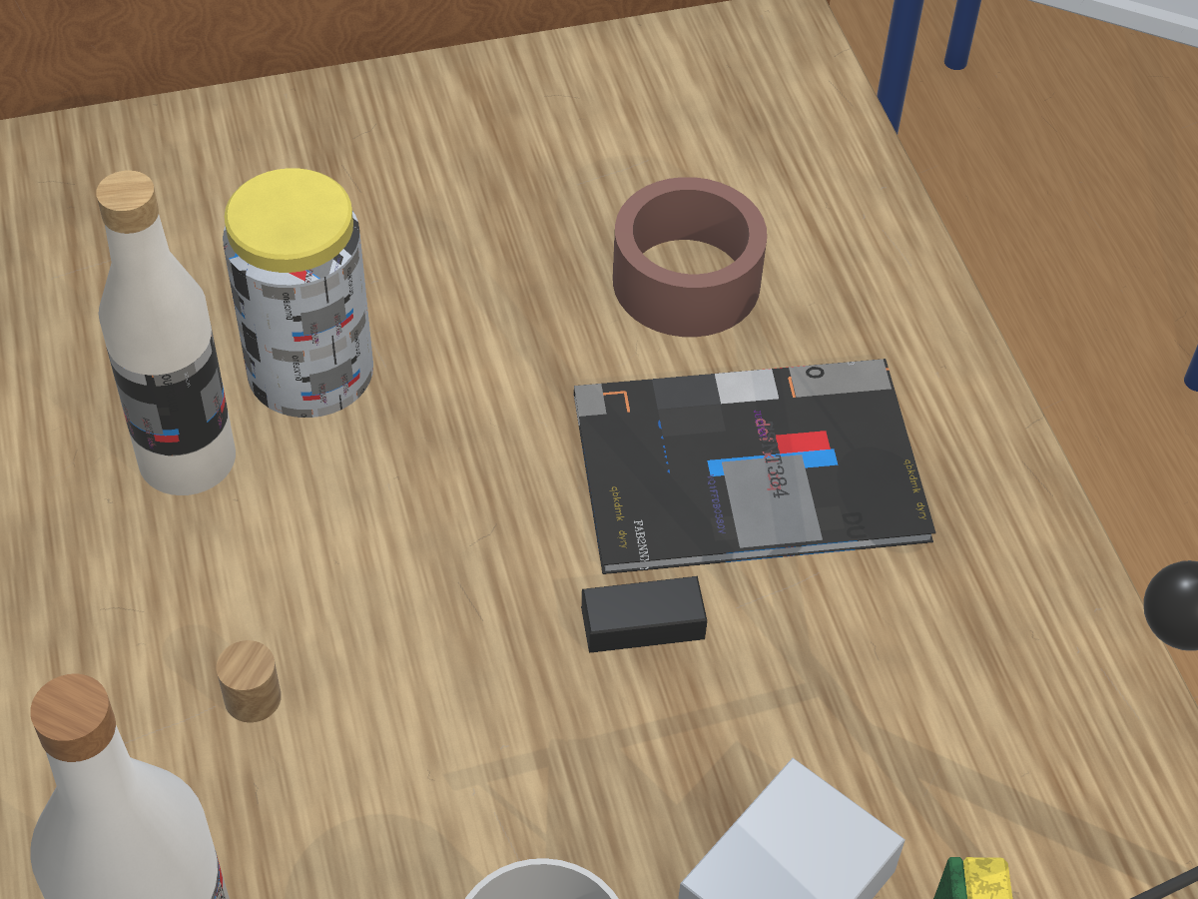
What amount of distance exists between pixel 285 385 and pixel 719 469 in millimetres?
272

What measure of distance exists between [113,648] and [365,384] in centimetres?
23.3

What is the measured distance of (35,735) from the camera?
3.603 feet

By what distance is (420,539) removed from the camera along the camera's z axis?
1.186m

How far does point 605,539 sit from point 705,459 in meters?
0.087

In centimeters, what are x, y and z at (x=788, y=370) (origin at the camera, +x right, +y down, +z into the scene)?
(12.1, -5.1, 126.1)

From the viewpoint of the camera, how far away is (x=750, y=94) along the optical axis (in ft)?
4.701

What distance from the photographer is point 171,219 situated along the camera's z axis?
1342 mm

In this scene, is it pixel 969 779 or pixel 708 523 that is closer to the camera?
pixel 969 779

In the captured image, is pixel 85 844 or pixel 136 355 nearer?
pixel 85 844

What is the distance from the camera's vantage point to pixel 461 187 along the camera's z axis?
4.488ft

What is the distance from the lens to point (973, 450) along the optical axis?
1237 mm

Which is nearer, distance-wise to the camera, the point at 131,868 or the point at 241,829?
the point at 131,868

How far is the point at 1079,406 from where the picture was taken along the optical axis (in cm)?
206.5

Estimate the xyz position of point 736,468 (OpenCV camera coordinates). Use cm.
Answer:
(8.5, 1.2, 121.1)

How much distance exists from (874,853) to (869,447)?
0.960ft

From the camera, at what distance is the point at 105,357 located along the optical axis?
1.266m
